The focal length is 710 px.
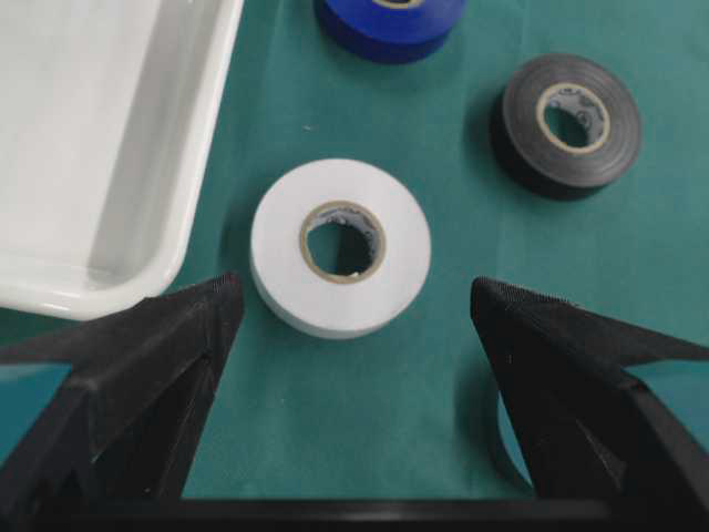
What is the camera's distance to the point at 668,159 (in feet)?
1.162

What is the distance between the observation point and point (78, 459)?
0.296 feet

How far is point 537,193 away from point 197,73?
164 millimetres

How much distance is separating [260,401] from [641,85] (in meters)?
0.253

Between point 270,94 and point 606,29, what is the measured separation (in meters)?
0.185

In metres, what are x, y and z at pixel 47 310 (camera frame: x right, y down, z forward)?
(-0.102, 0.017, 0.242)

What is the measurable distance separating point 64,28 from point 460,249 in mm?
203

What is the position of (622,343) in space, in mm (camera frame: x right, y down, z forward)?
(44, 13, 110)

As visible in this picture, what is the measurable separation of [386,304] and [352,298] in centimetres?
1.4

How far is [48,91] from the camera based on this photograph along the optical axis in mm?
304

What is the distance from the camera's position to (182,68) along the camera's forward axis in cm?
31.7

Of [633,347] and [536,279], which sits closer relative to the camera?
[633,347]

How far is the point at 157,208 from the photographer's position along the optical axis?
277 mm

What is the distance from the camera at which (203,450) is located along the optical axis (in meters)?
0.273

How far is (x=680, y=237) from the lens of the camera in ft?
1.121

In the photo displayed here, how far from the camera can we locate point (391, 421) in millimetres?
290

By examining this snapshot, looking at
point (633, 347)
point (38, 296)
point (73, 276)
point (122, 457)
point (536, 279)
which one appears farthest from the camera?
point (536, 279)

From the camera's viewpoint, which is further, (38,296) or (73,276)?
(73,276)

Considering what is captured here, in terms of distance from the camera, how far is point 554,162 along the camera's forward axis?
319 mm

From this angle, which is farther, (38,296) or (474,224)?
(474,224)

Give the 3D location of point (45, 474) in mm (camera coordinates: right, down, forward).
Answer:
(-37, 27, 88)

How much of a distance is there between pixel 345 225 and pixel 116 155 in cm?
10.2

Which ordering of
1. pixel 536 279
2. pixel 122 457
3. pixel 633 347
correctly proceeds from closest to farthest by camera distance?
1. pixel 633 347
2. pixel 122 457
3. pixel 536 279
